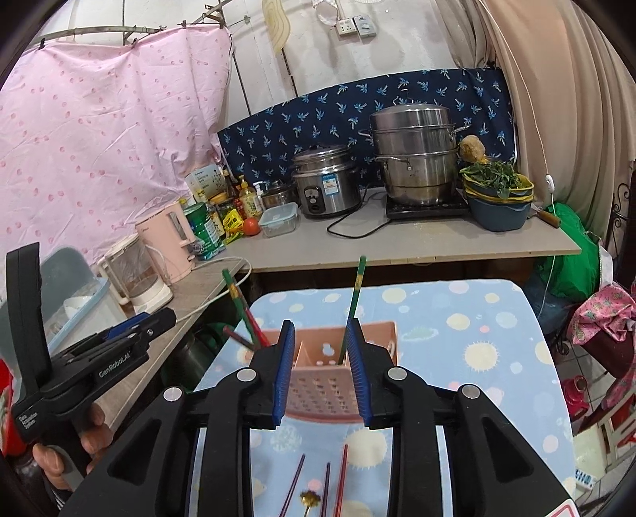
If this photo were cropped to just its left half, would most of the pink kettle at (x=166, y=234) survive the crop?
yes
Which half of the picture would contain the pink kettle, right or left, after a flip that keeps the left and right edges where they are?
left
